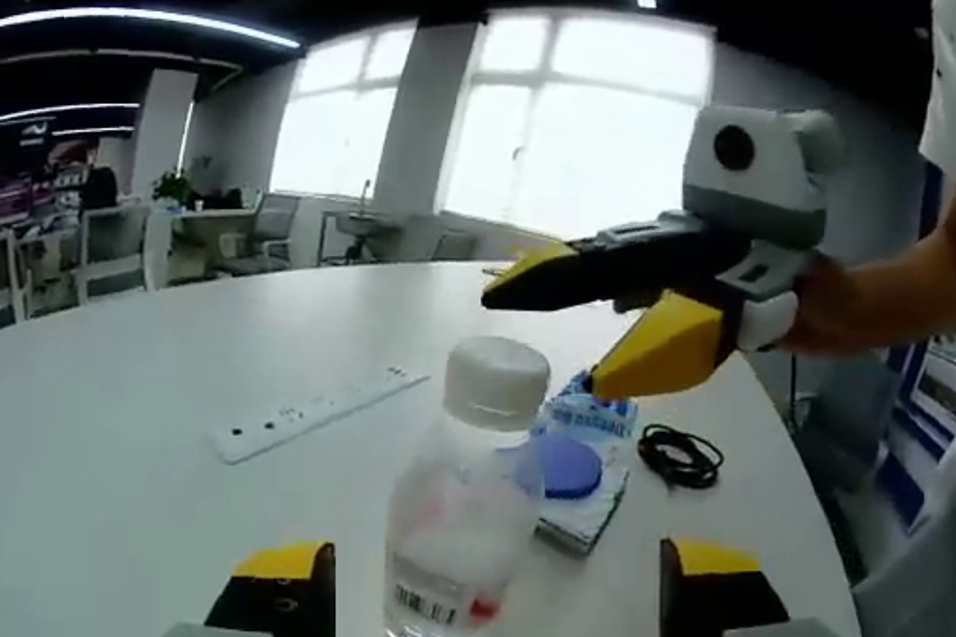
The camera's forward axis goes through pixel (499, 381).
Prompt: Provide the 3D position vector of the white power strip in the camera's frame, axes x right, y down, z forward, in inches.
Response: (-9.0, 2.4, 11.7)

Prompt: xyz of the bottle relative to the camera, in inches, axes x right, y down, z forward.
Response: (-0.4, 1.6, 4.7)

Prompt: Give three numbers, x, y, z, in inches: the position of the blue disc relative to the camera, with axes x right, y down, z forward.
Response: (2.7, 3.6, 14.2)

